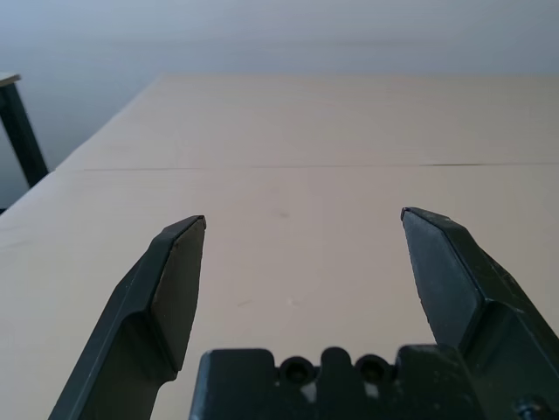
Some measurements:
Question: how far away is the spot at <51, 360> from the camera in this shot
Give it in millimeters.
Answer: 202 mm

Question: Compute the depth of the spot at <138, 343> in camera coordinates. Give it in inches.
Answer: 3.0 in

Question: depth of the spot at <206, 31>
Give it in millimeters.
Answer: 779 mm

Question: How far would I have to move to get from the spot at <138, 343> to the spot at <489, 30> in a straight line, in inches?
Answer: 36.4 in

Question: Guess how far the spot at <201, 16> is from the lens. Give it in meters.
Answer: 0.764 m

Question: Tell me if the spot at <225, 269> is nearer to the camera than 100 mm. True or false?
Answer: False

